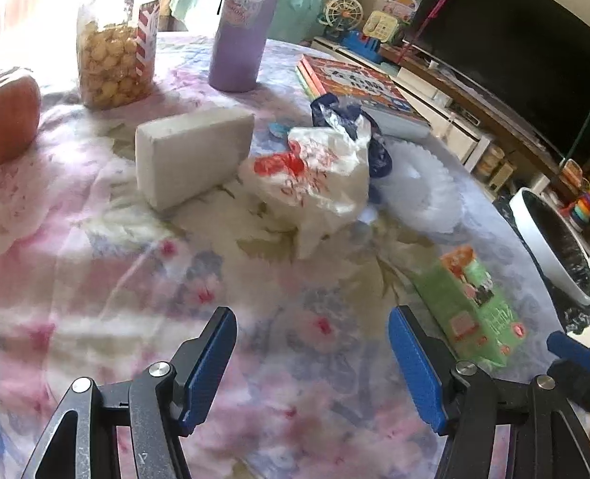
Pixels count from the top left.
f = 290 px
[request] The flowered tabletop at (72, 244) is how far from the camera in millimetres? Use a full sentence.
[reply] The distance from the camera to the flowered tabletop at (72, 244) comes out to 163 millimetres.
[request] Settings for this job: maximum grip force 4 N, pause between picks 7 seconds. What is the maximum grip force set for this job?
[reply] The maximum grip force is 4 N.
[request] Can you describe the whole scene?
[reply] Black gripper fingers with blue pads reach over a table covered in a floral cloth. On the table are a white box-shaped object, a crumpled white and red wrapper, a green package, a clear container of round tan pieces and some books. A dark screen and a white container with a black lining are off to the right.
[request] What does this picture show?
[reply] It shows a table with a floral cover holding several packages and other household items, with black and blue gripper fingers at the bottom edge.
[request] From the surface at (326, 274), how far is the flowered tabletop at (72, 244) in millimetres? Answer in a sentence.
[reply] Measured in 3D, the distance from the surface at (326, 274) to the flowered tabletop at (72, 244) is 183 millimetres.
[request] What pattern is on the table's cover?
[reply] A floral pattern
